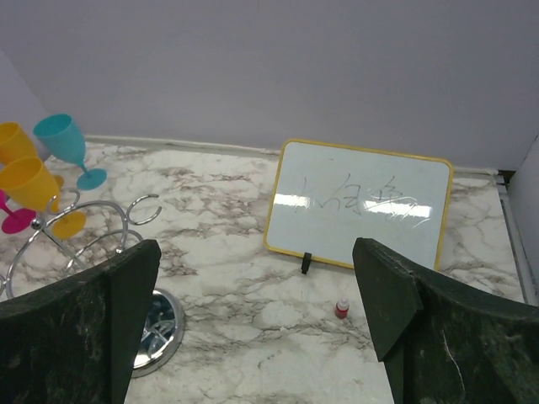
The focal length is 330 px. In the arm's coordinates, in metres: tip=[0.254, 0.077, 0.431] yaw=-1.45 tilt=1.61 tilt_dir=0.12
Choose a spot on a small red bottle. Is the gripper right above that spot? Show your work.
Small red bottle: at (341, 307)
Where the gripper would land: below the picture
Error right in the picture: about 0.082 m
Error up in the picture: about 0.132 m
Picture right, in the arm's axes = (cos(yaw), sin(yaw)) = (cos(-1.45), sin(-1.45)) = (0.121, -0.993)
Picture up, in the arm's axes = (-sin(yaw), cos(yaw)) = (0.993, 0.121)
Move = error right * picture right + error up * picture up = 0.082 * (0.121, -0.993) + 0.132 * (0.993, 0.121) = (0.141, -0.065) m
Goal = tip + move = (0.254, 0.077) + (0.141, -0.065) = (0.395, 0.012) m
Distance to move = sqrt(0.141^2 + (-0.065)^2) = 0.155 m
Lined up (within 0.02 m)? 0.155 >= 0.02, so no
